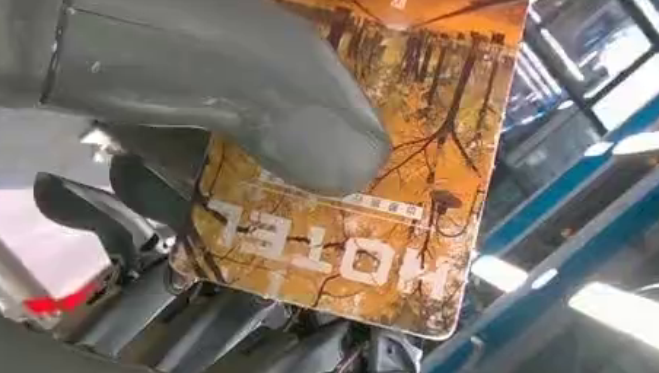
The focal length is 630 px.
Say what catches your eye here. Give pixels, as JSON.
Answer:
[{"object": "card", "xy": [375, 190]}]

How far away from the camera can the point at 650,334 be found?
2764 mm

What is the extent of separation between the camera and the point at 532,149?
5317mm

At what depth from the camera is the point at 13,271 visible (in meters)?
1.851

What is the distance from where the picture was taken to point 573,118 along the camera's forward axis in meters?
5.279

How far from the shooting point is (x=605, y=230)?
4157 mm

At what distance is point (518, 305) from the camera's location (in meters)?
4.121
